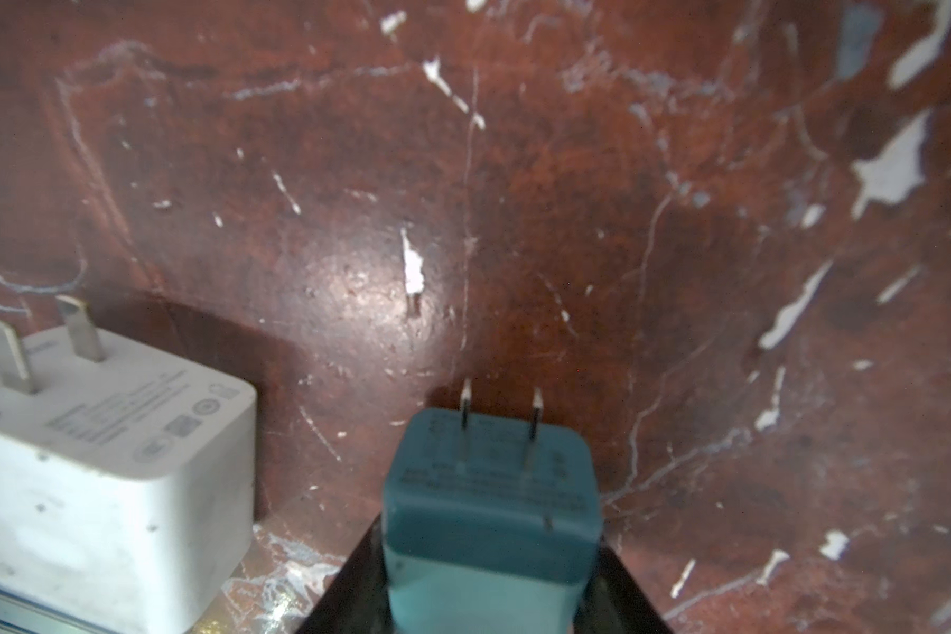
Splitting the picture with one vertical line so the teal charger near (492,516) and the white charger near (118,430) land on different sides, which side gets the white charger near (118,430): left or right?
1: left
2: right
1: left
For someone standing across from the camera and looking straight back at it, is the teal charger near (492,516) to the left or right of the white charger near (118,430)?
1: right
2: left
2: left
